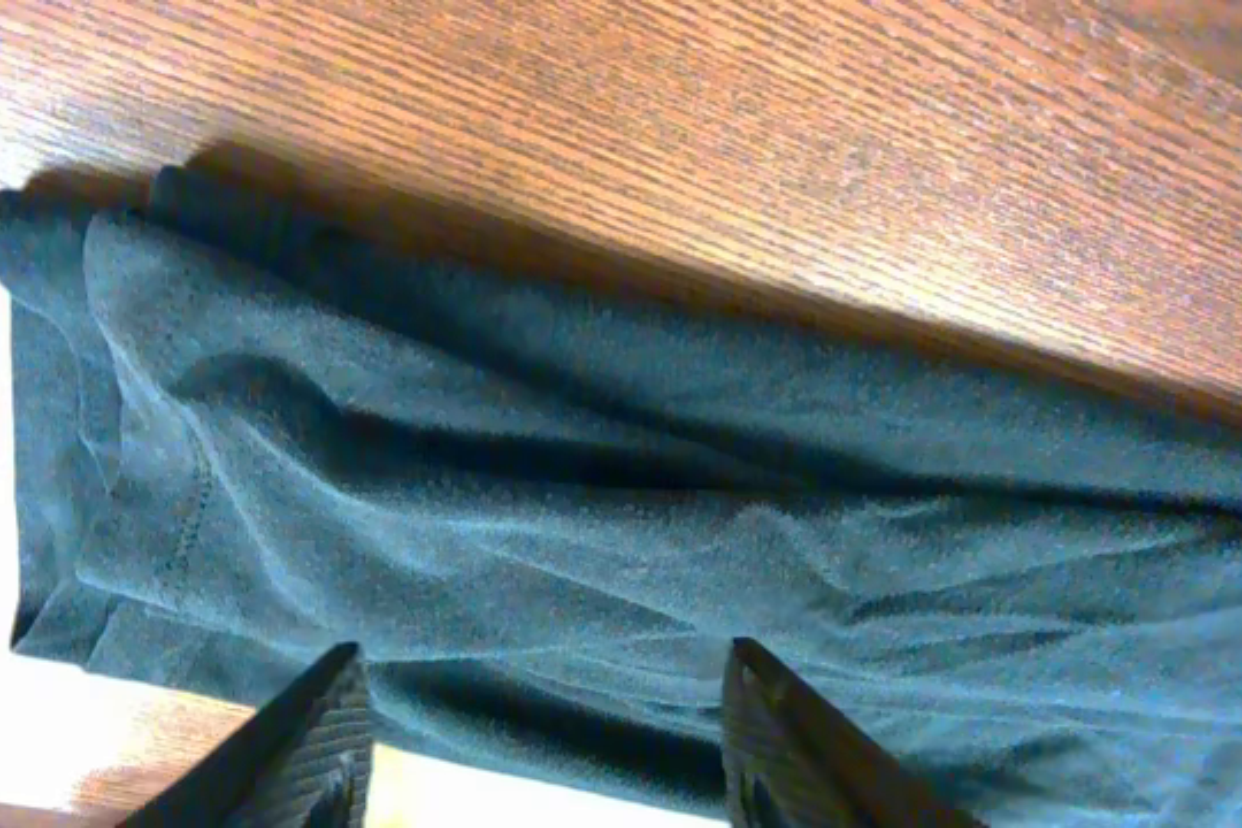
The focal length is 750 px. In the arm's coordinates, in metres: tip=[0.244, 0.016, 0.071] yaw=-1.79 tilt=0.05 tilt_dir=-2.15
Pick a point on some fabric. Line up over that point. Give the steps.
Fabric: at (619, 507)
Going straight down, the gripper lands at: (535, 426)
Gap right in the picture ≈ 0.018 m
Gap up in the picture ≈ -0.016 m
Picture right, in the arm's axes = (cos(yaw), sin(yaw)) = (cos(-1.79), sin(-1.79)) = (-0.217, -0.976)
Picture up, in the arm's axes = (-sin(yaw), cos(yaw)) = (0.976, -0.217)
Move = gap right * picture right + gap up * picture up = 0.018 * (-0.217, -0.976) + (-0.016) * (0.976, -0.217) = (-0.020, -0.014) m
Goal = tip + move = (0.244, 0.016) + (-0.020, -0.014) = (0.224, 0.002) m
Distance to move = sqrt((-0.020)^2 + (-0.014)^2) = 0.024 m
Lined up already (within 0.02 m)? 0.024 >= 0.02, so no
